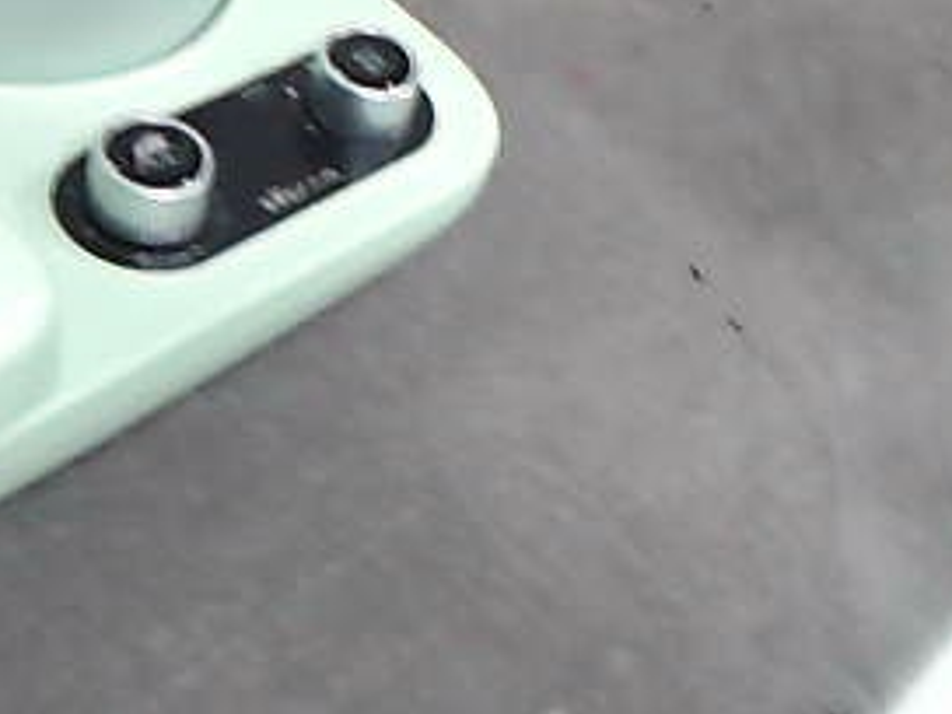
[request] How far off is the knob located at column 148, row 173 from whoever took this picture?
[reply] Looks like 450 mm.
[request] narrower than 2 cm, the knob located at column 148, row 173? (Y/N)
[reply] N.
